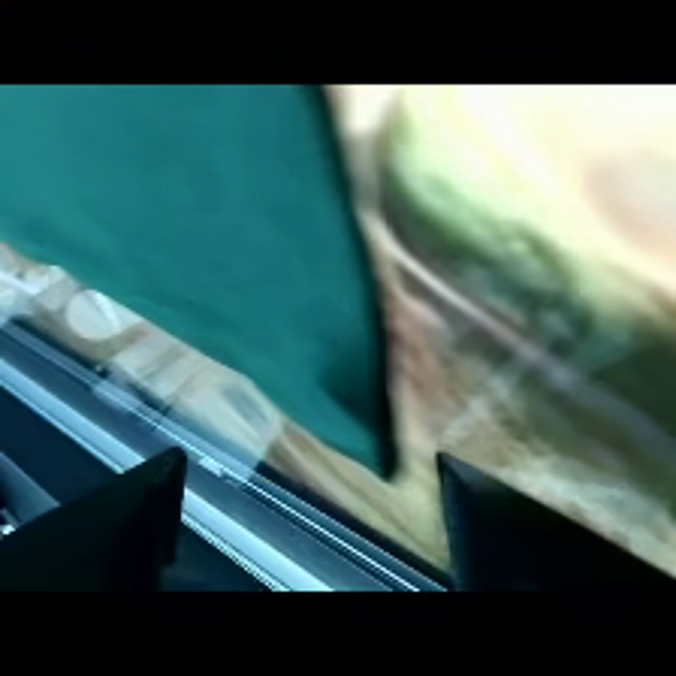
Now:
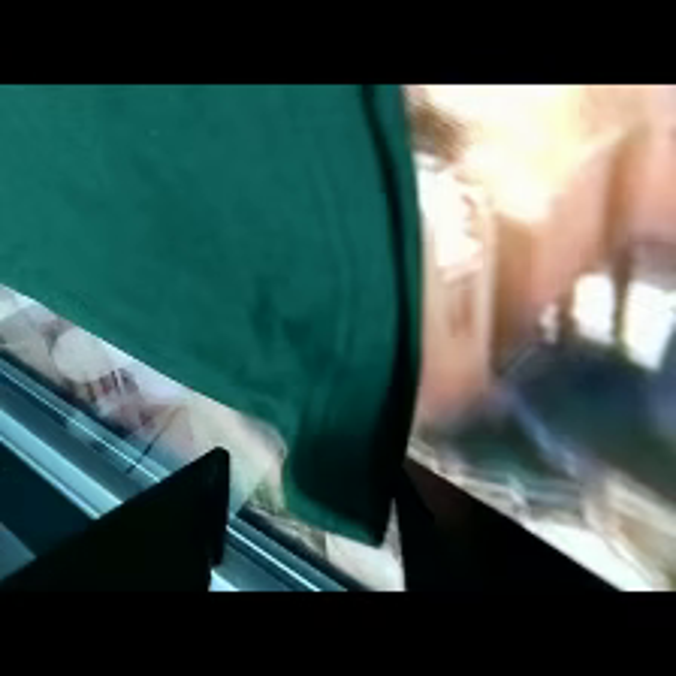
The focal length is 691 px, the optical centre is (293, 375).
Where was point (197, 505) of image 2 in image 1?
on the gripper
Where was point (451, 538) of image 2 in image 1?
on the gripper
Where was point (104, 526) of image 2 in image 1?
on the gripper
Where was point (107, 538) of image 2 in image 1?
on the gripper
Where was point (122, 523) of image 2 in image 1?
on the gripper
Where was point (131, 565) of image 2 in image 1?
on the gripper
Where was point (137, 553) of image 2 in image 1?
on the gripper
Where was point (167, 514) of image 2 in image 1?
on the gripper
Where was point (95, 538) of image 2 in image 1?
on the gripper
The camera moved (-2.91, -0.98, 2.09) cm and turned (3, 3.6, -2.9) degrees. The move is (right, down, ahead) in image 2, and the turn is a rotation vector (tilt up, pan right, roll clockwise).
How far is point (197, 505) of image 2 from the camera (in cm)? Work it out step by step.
In image 1: it moves with the camera, so can't triangulate
Depth ≈ 13.5 cm
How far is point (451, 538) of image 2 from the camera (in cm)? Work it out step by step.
In image 1: it moves with the camera, so can't triangulate
Depth ≈ 12.1 cm
